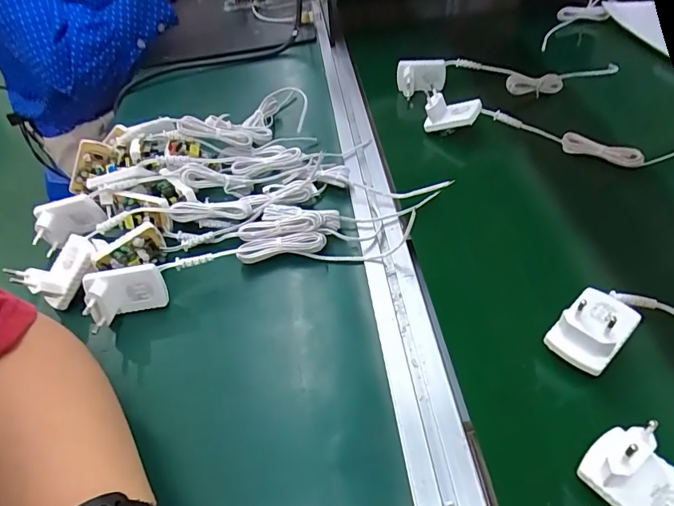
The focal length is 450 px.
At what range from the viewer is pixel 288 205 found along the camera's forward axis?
433 millimetres

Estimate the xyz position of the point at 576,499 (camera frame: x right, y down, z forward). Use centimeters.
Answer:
(14.4, 14.9, 27.3)

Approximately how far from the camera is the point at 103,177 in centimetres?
44.0

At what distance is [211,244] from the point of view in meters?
0.419

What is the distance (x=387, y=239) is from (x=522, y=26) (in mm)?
820

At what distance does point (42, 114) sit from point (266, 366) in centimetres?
93.7

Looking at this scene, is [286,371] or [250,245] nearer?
[286,371]

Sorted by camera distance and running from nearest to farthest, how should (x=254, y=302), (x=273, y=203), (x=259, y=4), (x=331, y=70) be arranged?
(x=254, y=302) → (x=273, y=203) → (x=331, y=70) → (x=259, y=4)

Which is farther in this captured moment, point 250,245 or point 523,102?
point 523,102

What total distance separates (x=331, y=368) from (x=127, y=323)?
0.180 metres

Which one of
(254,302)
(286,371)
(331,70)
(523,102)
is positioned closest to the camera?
(286,371)

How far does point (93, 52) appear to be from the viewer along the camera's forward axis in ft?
2.393

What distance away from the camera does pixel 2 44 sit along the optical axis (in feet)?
2.615

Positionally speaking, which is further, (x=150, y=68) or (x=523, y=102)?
(x=150, y=68)

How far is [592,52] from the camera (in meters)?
0.773

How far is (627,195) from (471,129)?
174 millimetres

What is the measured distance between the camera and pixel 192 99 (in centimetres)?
75.4

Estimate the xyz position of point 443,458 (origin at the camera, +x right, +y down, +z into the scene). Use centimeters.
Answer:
(6.4, 12.5, 27.5)

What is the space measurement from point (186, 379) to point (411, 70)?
0.454 metres

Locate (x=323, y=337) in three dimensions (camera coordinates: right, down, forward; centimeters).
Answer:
(-1.0, 6.4, 34.3)

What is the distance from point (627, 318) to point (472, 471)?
0.500ft

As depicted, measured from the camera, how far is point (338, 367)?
326 millimetres

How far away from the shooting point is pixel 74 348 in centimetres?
29.2
